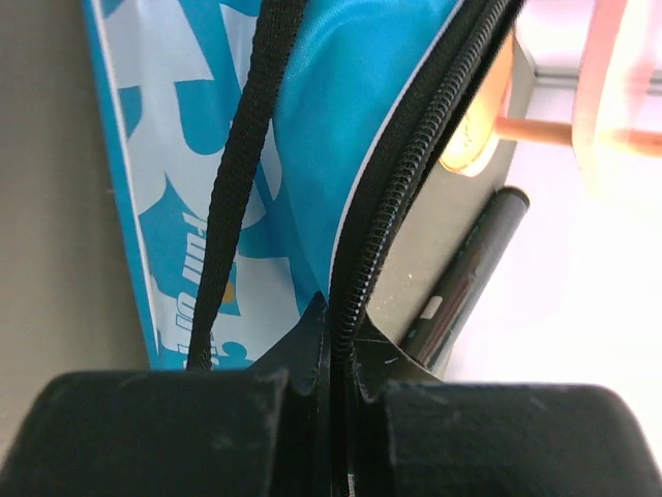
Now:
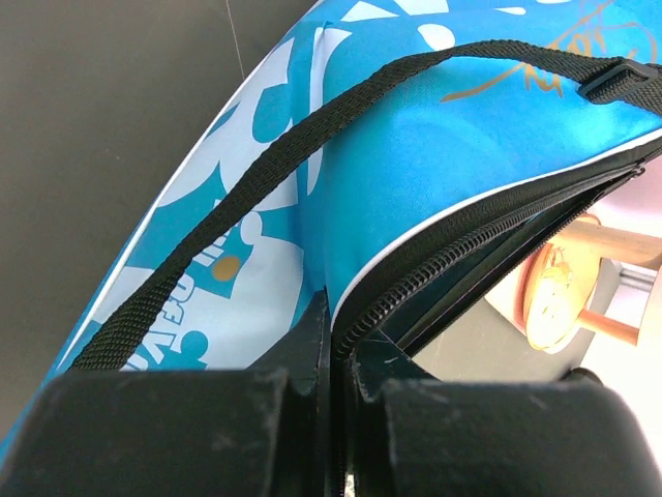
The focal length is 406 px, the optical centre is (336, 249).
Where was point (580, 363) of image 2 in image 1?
[505, 181]
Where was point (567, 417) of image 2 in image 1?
on the gripper
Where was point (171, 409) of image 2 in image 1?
on the gripper
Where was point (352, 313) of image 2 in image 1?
on the gripper
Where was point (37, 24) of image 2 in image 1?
out of view
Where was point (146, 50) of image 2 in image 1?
out of view
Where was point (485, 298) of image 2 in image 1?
hidden
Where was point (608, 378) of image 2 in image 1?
[533, 190]
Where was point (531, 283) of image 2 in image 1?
hidden
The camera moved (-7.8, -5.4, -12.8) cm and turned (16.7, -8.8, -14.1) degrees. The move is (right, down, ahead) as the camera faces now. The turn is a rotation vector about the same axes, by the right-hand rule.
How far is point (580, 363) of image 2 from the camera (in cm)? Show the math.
Match in image 1: (505, 181)
Lens distortion: small
With the camera's turn undone = (505, 181) rotated by (-16.7, 8.8, 14.1) degrees = (583, 354)
Shift in y = 354 - 363 = -9 px, too small to triangulate
Depth: about 86.6 cm
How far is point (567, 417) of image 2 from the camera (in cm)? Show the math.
Match in image 1: it moves with the camera, so can't triangulate
Depth: about 3.1 cm
